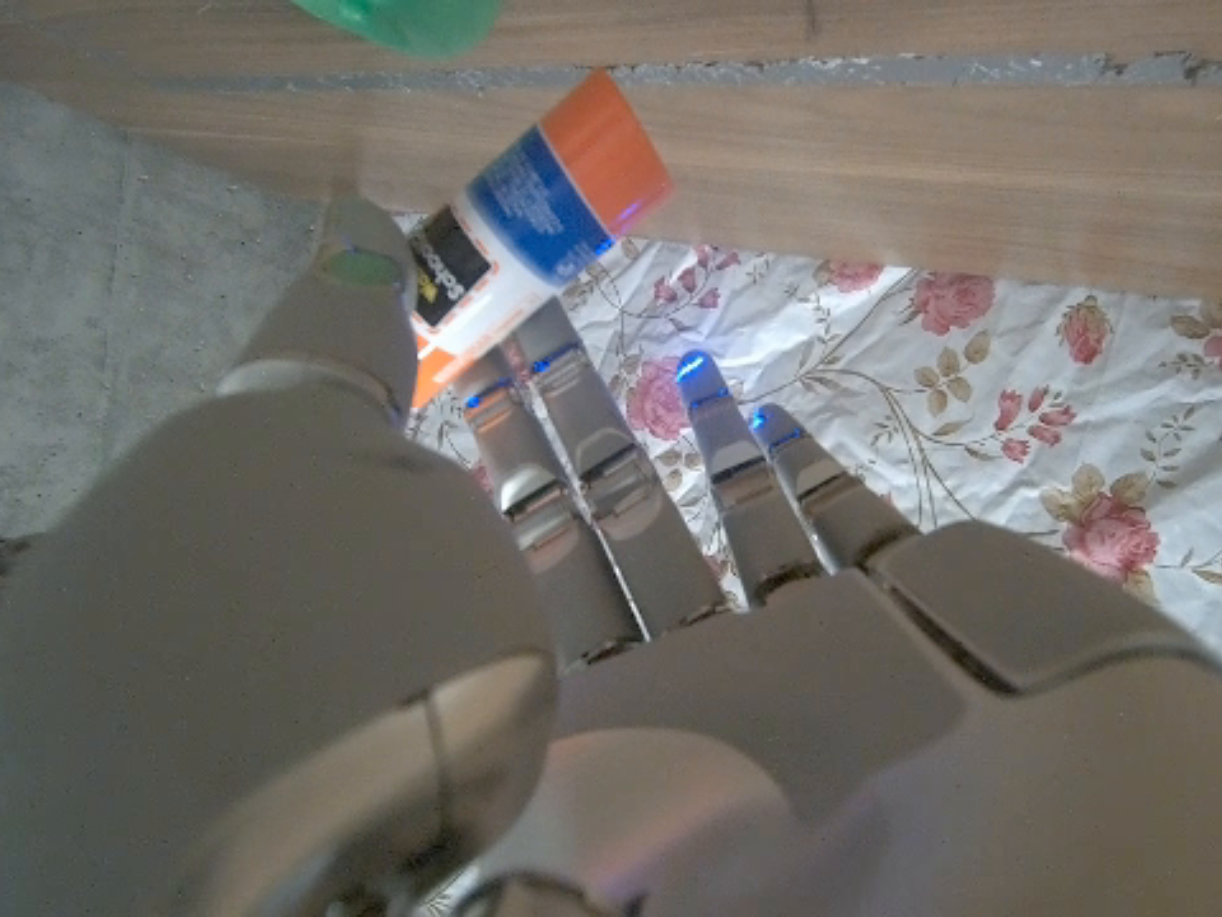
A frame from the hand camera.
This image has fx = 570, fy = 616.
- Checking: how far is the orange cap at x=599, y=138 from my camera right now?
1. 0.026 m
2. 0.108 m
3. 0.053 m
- 2. 0.108 m
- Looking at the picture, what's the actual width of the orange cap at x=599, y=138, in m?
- 0.016 m
